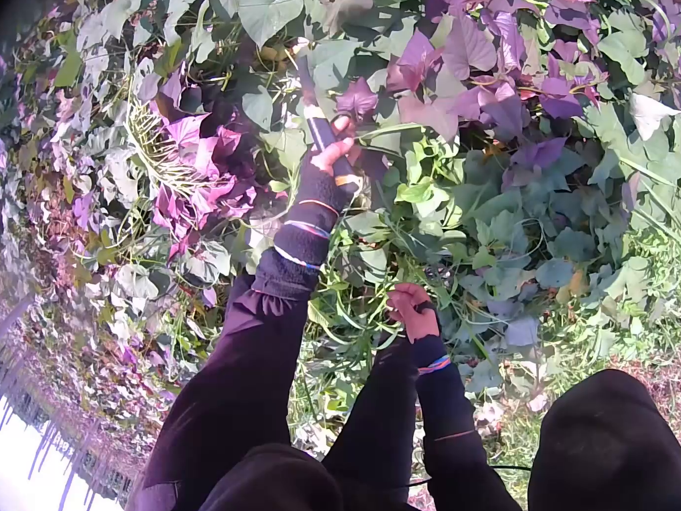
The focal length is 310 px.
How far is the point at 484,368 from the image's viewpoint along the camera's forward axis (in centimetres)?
78.9

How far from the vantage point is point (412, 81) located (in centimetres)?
33.6

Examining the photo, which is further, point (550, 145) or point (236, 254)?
point (236, 254)

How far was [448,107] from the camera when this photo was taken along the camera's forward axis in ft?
1.20

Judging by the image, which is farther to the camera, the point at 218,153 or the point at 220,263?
the point at 220,263

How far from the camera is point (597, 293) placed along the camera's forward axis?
54.1 centimetres

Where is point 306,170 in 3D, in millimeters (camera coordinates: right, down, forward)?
(-47, -109, 384)

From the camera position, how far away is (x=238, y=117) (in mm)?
573

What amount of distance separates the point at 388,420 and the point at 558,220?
58.0 centimetres

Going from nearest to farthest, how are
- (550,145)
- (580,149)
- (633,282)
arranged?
1. (550,145)
2. (580,149)
3. (633,282)

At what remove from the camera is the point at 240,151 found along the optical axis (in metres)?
0.56

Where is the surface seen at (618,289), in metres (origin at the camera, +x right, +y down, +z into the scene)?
(0.701, 0.078, 0.531)

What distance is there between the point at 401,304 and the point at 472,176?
25.3cm

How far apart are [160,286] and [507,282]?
88.3 centimetres

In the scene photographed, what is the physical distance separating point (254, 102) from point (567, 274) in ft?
2.41

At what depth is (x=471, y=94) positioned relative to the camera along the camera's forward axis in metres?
0.36

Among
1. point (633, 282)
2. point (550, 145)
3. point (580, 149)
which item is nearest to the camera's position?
point (550, 145)

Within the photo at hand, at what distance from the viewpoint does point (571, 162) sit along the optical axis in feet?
1.43

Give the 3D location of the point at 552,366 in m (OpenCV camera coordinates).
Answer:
(0.655, 0.347, 0.736)

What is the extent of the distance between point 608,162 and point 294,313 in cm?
61.1

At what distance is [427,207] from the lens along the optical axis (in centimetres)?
54.3

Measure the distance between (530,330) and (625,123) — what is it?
53.3cm
